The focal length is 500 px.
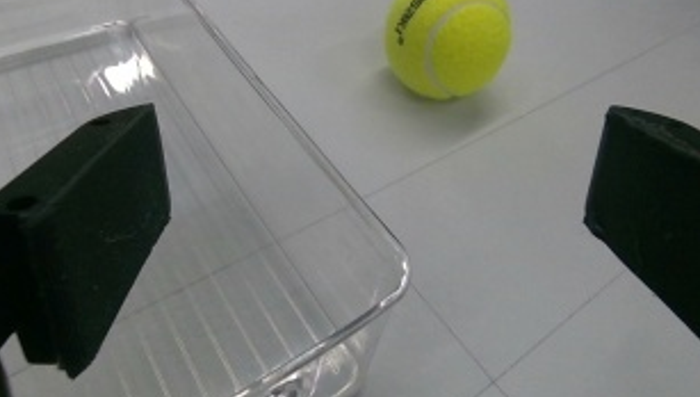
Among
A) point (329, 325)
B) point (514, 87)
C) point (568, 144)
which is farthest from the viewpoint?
point (514, 87)

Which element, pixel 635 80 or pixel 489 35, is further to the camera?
pixel 635 80

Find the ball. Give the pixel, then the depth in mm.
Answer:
[450, 35], 231 mm

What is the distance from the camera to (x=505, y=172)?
246mm

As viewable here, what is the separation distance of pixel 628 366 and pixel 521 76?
176 millimetres

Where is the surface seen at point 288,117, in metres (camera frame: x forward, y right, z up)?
(0.146, -0.018, 0.024)

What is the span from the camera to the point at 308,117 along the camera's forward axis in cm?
25.6

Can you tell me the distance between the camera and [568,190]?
24.4 centimetres

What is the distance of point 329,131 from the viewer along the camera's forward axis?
0.251 metres

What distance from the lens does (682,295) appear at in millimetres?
76

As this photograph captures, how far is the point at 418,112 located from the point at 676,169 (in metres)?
0.198

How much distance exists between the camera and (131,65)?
27.0 centimetres

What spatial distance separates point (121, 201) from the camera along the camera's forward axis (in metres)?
0.081

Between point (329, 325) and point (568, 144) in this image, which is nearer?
point (329, 325)

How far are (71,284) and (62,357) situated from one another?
0.035 ft

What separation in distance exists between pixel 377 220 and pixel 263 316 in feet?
0.268

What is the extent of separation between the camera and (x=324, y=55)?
0.290 m

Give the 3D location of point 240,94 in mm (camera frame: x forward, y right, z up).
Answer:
(174, -39, 37)
